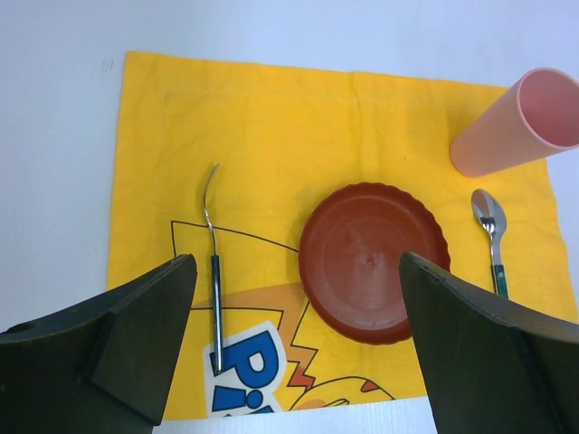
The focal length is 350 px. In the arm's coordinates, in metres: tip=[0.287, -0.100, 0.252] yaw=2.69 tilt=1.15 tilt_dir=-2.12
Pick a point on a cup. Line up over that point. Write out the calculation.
Cup: pixel (544, 90)
Where the gripper would land: (252, 294)
Error right in the picture ~ 0.289 m
Error up in the picture ~ 0.204 m
Picture right, in the arm's axes = (cos(yaw), sin(yaw)) = (cos(2.69), sin(2.69)) = (-0.900, 0.436)
Picture up, in the arm's axes = (-sin(yaw), cos(yaw)) = (-0.436, -0.900)
Move = error right * picture right + error up * picture up = 0.289 * (-0.900, 0.436) + 0.204 * (-0.436, -0.900) = (-0.349, -0.058) m
New position = tip + move = (0.287, -0.100) + (-0.349, -0.058) = (-0.062, -0.158) m
Length of the move = sqrt((-0.349)**2 + (-0.058)**2) = 0.354 m
Lined up to begin with (within 0.02 m)? 0.354 >= 0.02, so no
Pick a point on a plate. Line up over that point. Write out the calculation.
Plate: pixel (356, 235)
Where the gripper would land: (252, 294)
Error right in the picture ~ 0.118 m
Error up in the picture ~ 0.067 m
Picture right, in the arm's axes = (cos(yaw), sin(yaw)) = (cos(2.69), sin(2.69)) = (-0.900, 0.436)
Picture up, in the arm's axes = (-sin(yaw), cos(yaw)) = (-0.436, -0.900)
Move = error right * picture right + error up * picture up = 0.118 * (-0.900, 0.436) + 0.067 * (-0.436, -0.900) = (-0.135, -0.009) m
New position = tip + move = (0.287, -0.100) + (-0.135, -0.009) = (0.152, -0.109) m
Length of the move = sqrt((-0.135)**2 + (-0.009)**2) = 0.135 m
Lined up to begin with (within 0.02 m)? 0.135 >= 0.02, so no
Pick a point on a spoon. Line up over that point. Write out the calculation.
Spoon: pixel (489, 214)
Where the gripper would land: (252, 294)
Error right in the picture ~ 0.296 m
Error up in the picture ~ 0.100 m
Picture right, in the arm's axes = (cos(yaw), sin(yaw)) = (cos(2.69), sin(2.69)) = (-0.900, 0.436)
Picture up, in the arm's axes = (-sin(yaw), cos(yaw)) = (-0.436, -0.900)
Move = error right * picture right + error up * picture up = 0.296 * (-0.900, 0.436) + 0.100 * (-0.436, -0.900) = (-0.310, 0.039) m
New position = tip + move = (0.287, -0.100) + (-0.310, 0.039) = (-0.023, -0.061) m
Length of the move = sqrt((-0.310)**2 + 0.039**2) = 0.312 m
Lined up to begin with (within 0.02 m)? 0.312 >= 0.02, so no
